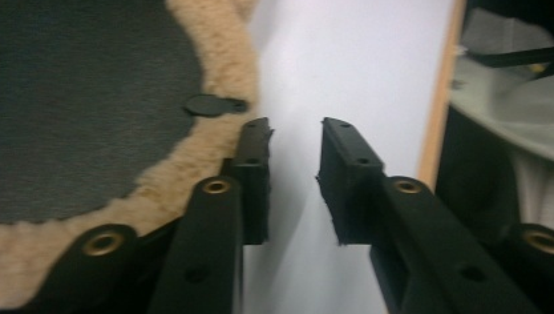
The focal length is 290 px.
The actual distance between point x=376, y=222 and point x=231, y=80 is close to 8.8 cm.
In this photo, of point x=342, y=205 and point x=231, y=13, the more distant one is point x=231, y=13.
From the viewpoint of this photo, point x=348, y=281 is 12.8 cm away.
